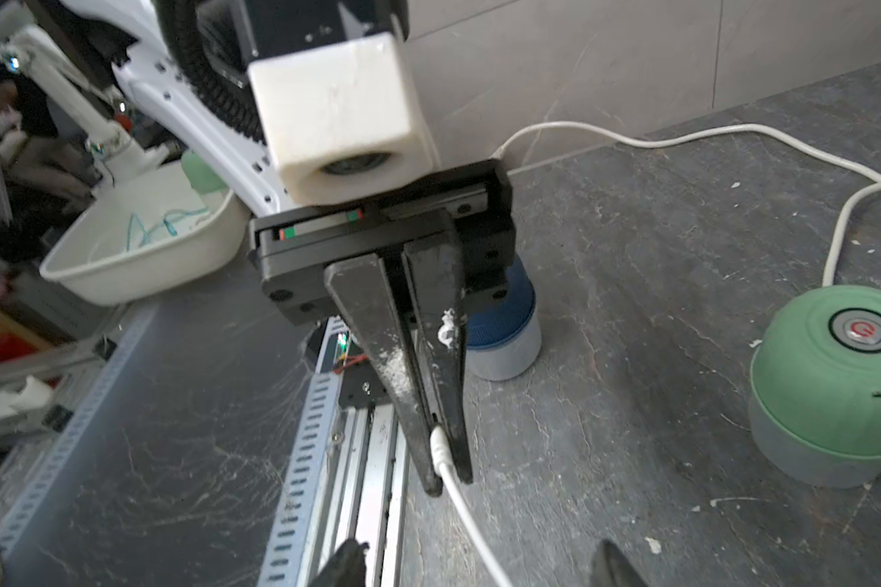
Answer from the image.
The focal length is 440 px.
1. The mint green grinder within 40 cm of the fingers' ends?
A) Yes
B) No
A)
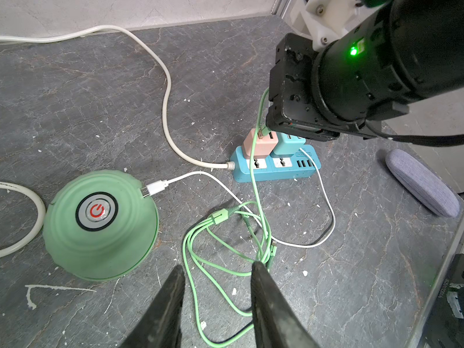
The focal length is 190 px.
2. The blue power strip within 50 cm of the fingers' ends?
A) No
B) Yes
B)
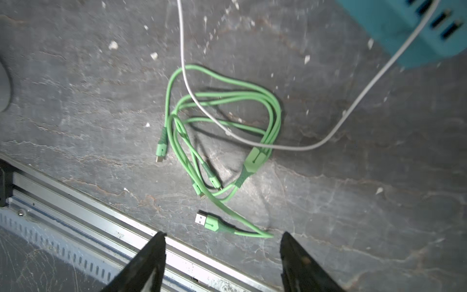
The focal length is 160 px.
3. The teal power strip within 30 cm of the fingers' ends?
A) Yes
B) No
A)
